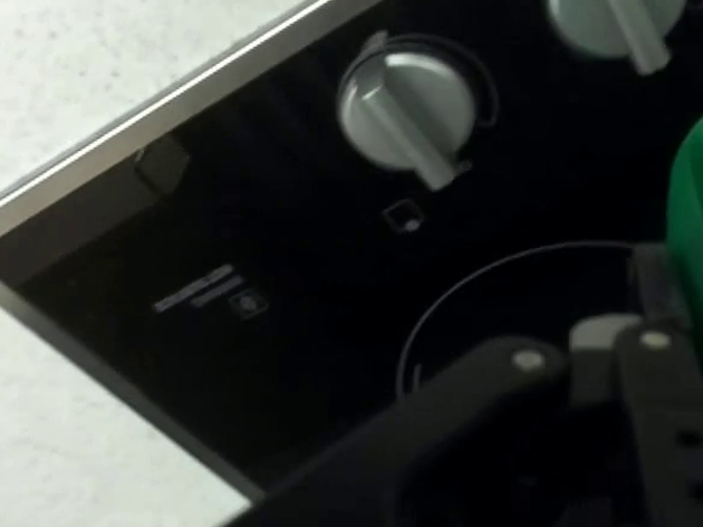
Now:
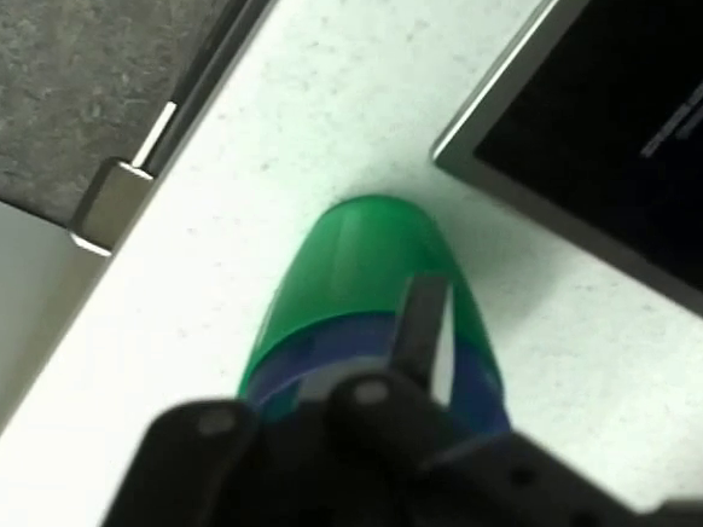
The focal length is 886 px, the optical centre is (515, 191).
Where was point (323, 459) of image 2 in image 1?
on the gripper
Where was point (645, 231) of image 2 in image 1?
[146, 374]
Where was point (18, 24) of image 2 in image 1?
out of view
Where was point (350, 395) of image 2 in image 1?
on the gripper
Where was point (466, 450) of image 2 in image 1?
on the gripper
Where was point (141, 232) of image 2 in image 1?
out of view
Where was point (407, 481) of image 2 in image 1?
on the gripper
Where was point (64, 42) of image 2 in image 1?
out of view
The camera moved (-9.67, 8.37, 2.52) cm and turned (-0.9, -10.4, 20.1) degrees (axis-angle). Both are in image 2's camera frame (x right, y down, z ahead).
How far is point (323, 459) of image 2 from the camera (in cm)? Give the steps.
Same point in image 1: it moves with the camera, so can't triangulate
Depth by eye: about 11.2 cm
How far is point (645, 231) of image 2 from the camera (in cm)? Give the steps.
Same point in image 1: (146, 374)
Lens distortion: small
Without the rotation = (146, 374) rotated by (0.9, 10.4, -20.1) degrees = (398, 434)
Shift in x = 398 - 645 = -247 px
Pixels from centre = 398 - 515 = -117 px
Depth = (focal length * move right - pixels from centre * move ahead) / shift = (886 * (-9.67) - (-117) * 2.52) / (-247) = (-8567.62 - (-294.84)) / (-247) = -8272.78 / (-247) = 33.5 cm
